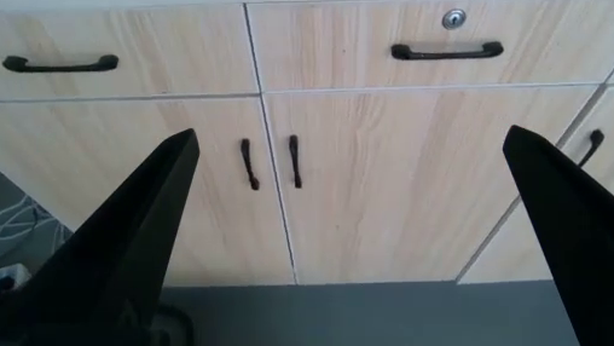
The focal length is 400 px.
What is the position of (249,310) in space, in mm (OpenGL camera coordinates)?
(-158, -382, -1131)

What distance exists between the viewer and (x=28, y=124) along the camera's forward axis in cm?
54.5

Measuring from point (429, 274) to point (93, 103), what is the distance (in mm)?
898

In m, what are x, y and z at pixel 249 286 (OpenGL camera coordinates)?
(-0.159, -0.317, -1.138)

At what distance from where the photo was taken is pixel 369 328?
1089mm

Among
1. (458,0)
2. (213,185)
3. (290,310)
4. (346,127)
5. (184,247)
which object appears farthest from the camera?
(290,310)

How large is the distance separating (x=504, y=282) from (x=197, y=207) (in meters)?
0.904

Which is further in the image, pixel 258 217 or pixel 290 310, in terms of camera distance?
pixel 290 310

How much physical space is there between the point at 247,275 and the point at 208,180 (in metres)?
0.480

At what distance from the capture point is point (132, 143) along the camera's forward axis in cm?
57.9

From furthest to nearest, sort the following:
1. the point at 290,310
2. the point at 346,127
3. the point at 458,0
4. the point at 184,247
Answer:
the point at 290,310, the point at 184,247, the point at 346,127, the point at 458,0

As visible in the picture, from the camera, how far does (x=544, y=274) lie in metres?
1.092

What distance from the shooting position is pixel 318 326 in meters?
1.100

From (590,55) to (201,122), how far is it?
49.8cm

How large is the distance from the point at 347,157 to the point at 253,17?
0.274m

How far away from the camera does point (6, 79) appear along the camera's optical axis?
0.478 metres

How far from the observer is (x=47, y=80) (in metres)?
0.478

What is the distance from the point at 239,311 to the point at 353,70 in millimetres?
872

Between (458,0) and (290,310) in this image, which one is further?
(290,310)

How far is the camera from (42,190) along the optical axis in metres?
0.692

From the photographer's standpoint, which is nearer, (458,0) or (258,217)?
(458,0)

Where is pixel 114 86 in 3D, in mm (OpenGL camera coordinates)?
(-232, 105, -484)

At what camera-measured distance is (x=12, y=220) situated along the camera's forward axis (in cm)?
129.8
